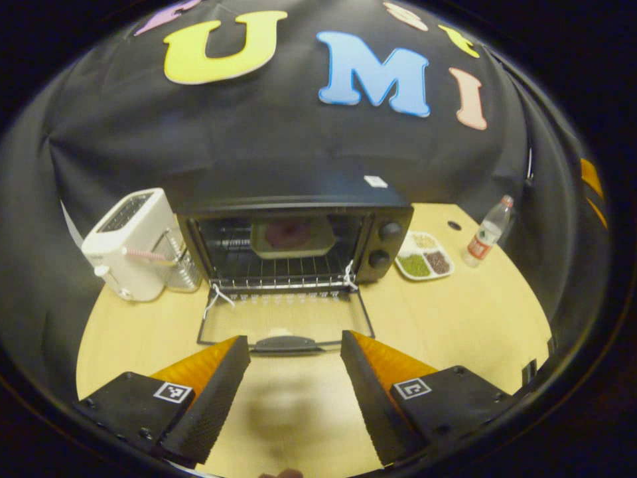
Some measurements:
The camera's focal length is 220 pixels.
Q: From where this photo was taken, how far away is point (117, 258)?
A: about 9.5 in
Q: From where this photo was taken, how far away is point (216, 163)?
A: about 19.2 in
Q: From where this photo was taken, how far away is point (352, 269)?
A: about 15.0 in
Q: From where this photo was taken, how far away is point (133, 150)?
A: about 14.6 in
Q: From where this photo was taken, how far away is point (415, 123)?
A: about 19.8 in
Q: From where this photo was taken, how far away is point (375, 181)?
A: about 14.3 in
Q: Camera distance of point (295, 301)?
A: about 14.7 in
